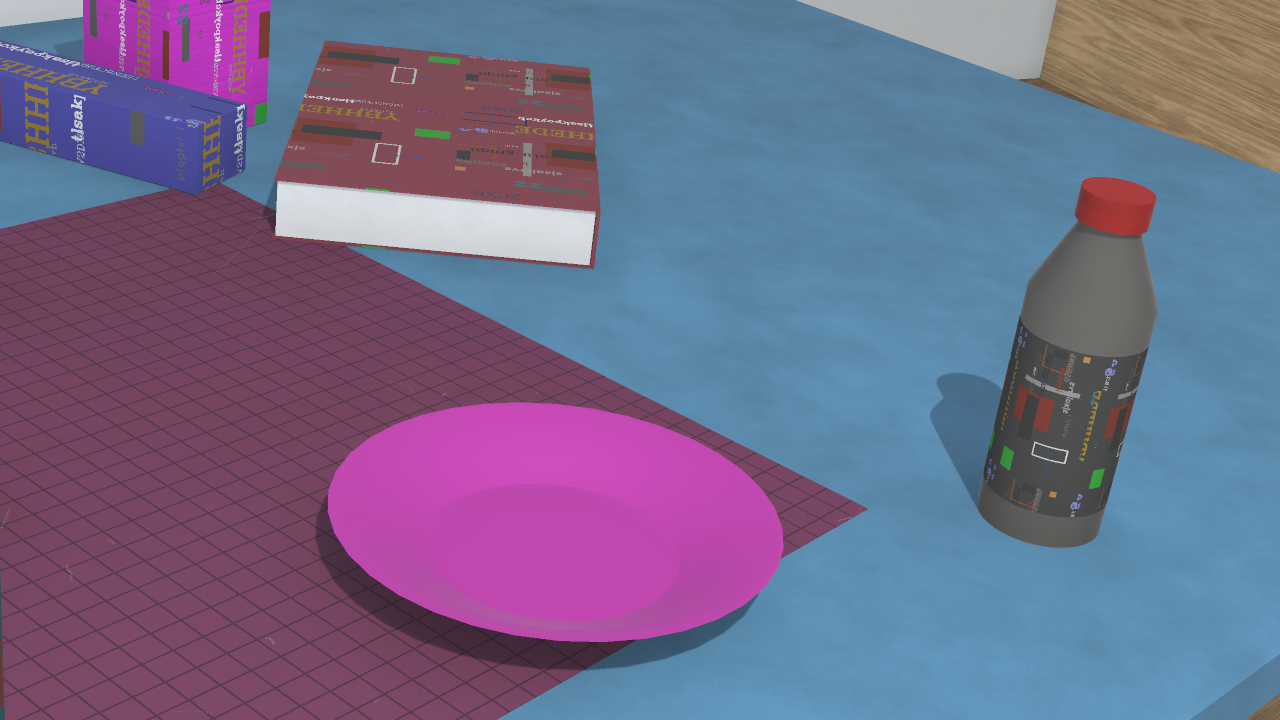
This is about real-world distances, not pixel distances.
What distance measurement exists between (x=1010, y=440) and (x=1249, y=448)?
0.592 ft

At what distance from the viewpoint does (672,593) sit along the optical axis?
2.331 feet

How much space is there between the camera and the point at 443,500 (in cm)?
75.2

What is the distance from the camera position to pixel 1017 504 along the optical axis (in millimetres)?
786

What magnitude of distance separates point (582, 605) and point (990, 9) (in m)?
3.501

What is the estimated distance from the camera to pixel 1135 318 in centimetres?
74.7

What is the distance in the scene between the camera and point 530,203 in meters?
0.978

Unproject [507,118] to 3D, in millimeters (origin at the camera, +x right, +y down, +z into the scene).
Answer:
(-78, -142, 1095)

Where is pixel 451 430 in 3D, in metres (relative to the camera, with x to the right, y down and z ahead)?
(-0.079, 0.029, 0.779)

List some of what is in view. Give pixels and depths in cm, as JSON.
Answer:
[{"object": "plate", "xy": [555, 522], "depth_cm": 74.9}, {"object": "book", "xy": [443, 157], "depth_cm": 102.3}]

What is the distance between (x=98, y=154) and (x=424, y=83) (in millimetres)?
204

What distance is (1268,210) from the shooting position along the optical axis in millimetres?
1220

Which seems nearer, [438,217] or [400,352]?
[400,352]

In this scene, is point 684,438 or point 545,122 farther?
point 545,122

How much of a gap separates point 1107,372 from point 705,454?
0.167 metres

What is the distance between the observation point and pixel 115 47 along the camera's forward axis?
1075 millimetres

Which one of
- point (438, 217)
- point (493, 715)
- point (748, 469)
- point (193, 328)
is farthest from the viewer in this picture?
point (438, 217)

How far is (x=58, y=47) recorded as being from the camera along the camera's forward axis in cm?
121.6
